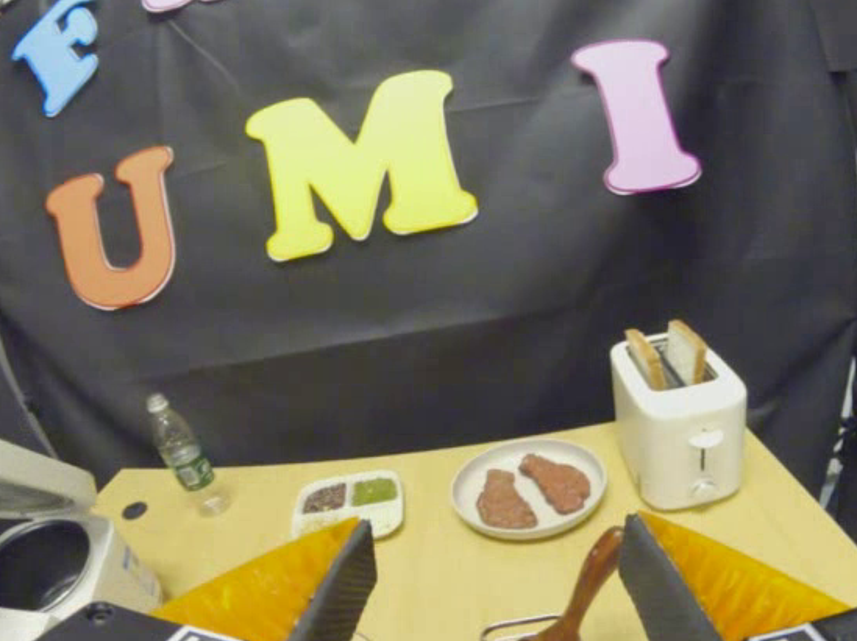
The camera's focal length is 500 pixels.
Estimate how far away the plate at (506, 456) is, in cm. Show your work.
Real size ≈ 19.7 cm
Edges: (453, 497), (604, 482)
Size in the image = √((604 - 453)² + (497 - 482)²) = 152 px
Distance = focal length × real size / size in the image = 500 × 19.7 / 152 = 64.8 cm
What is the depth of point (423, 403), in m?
0.855
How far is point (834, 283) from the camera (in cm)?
85.3
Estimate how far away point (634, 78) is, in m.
0.742
